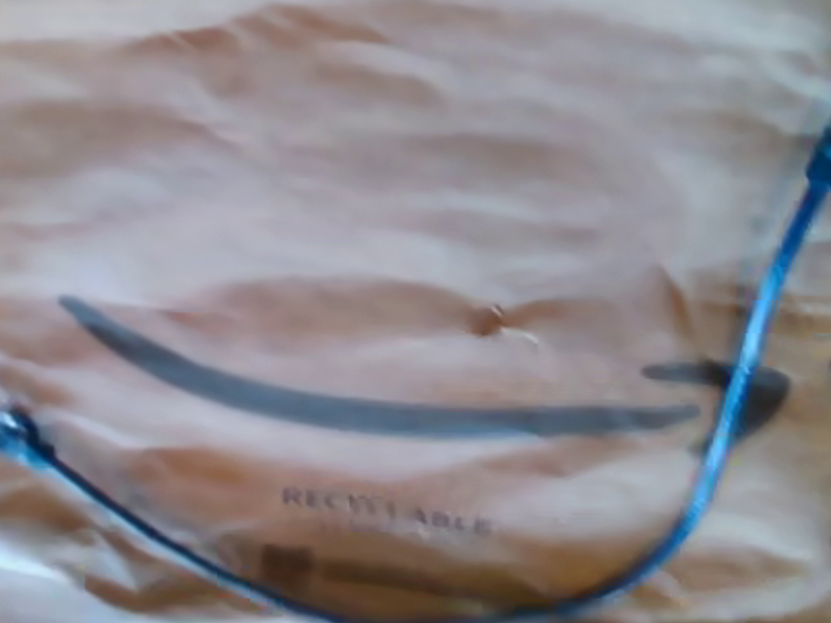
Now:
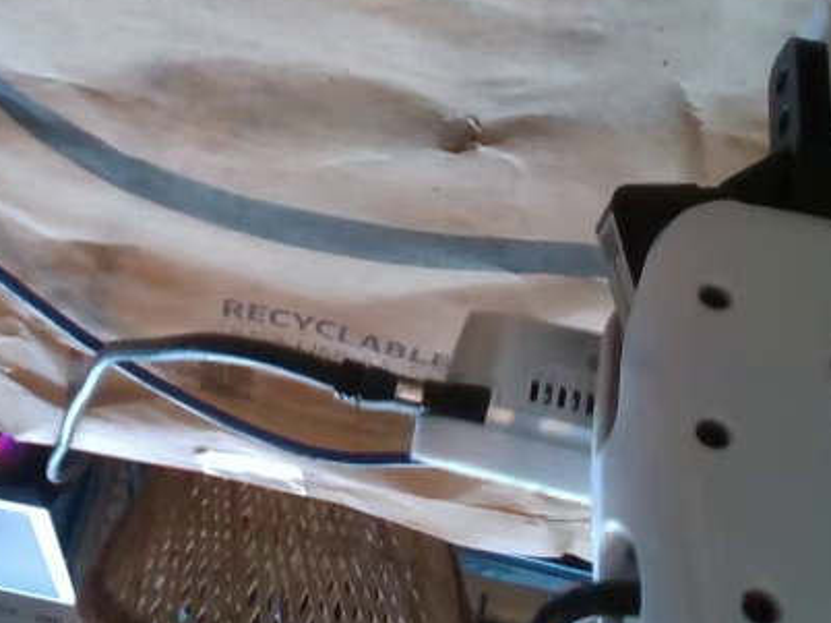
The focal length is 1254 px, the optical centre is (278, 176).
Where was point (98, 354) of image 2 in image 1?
[169, 555]
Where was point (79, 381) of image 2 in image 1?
[150, 585]
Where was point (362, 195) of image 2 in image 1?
[406, 381]
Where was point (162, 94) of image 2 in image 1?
[233, 310]
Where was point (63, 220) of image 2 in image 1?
[142, 430]
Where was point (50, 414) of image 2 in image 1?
[121, 621]
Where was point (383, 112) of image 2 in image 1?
[421, 308]
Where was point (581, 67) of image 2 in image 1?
[581, 257]
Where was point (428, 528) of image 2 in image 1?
out of view
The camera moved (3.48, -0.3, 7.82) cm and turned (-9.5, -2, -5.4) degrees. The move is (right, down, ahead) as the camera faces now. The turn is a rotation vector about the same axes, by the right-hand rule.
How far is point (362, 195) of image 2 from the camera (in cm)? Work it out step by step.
Match in image 1: (406, 381)
Lens distortion: small
Corrected for the turn = (406, 381) rotated by (9.5, 2, 5.4) degrees = (438, 185)
Disparity in x = 438 - 362 = 76 px
Pixels from centre = 438 - 278 = 160 px
Depth = (focal length * move right - pixels from centre * move ahead) / disparity = (1254 * 3.48 - 160 * 7.82) / 76 = (4363.92 - 1251.2) / 76 = 3112.72 / 76 = 41.0 cm
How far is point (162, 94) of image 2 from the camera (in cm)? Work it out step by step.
Match in image 1: (233, 310)
Lens distortion: small
Corrected for the turn = (233, 310) rotated by (9.5, 2, 5.4) degrees = (274, 99)
Disparity in x = 274 - 162 = 112 px
Pixels from centre = 274 - 278 = -4 px
Depth = (focal length * move right - pixels from centre * move ahead) / disparity = (1254 * 3.48 - (-4) * 7.82) / 112 = (4363.92 - (-31.28)) / 112 = 4395.2 / 112 = 39.2 cm
